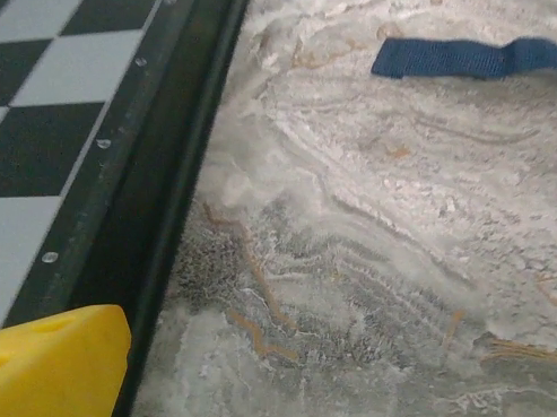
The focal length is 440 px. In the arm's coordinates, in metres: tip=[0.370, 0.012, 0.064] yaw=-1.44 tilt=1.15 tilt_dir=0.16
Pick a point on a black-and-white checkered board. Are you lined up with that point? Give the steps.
Black-and-white checkered board: pixel (64, 60)
Where the gripper would land, going straight down: (354, 380)
Gap right in the picture ≈ -0.107 m
Gap up in the picture ≈ 0.106 m
Picture right, in the arm's axes = (cos(yaw), sin(yaw)) = (cos(-1.44), sin(-1.44)) = (0.130, -0.991)
Picture up, in the arm's axes = (-sin(yaw), cos(yaw)) = (0.991, 0.130)
Move = gap right · picture right + gap up · picture up = -0.107 · (0.130, -0.991) + 0.106 · (0.991, 0.130) = (0.091, 0.120) m
Goal = tip + move = (0.370, 0.012) + (0.091, 0.120) = (0.461, 0.132) m
Distance to move = √(0.091² + 0.120²) = 0.151 m
Lined up (within 0.02 m)? 0.151 ≥ 0.02, so no
